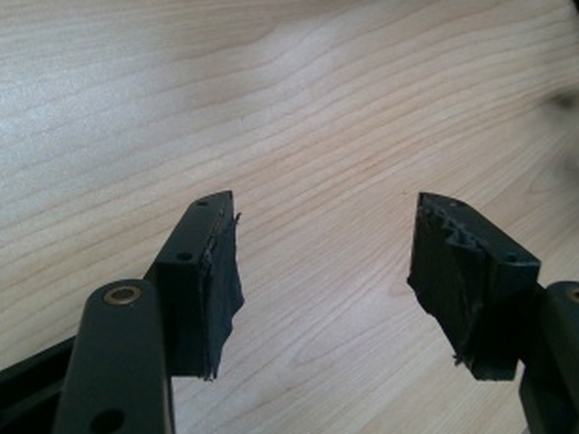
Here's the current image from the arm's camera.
How far from the camera would you say the point at (x=406, y=293) is? Tell me briefly. Approximately 201mm.
Is the point at (x=544, y=202) less than 200mm out from the lens? Write 1 for yes and 0 for no. 0
Please compare the point at (x=140, y=166) and the point at (x=91, y=314) and say which is nearer to the camera. Tell me briefly. The point at (x=91, y=314) is closer to the camera.
At what distance from the camera does the point at (x=208, y=304) appear? Tell me briefly. The point at (x=208, y=304) sits about 79mm away.
camera to the point at (x=19, y=312) distance pls
Tell me briefly. Somewhere near 124mm.
For the log: distance between the point at (x=406, y=293) and the point at (x=0, y=34)? Tell me briefly. Approximately 190mm.
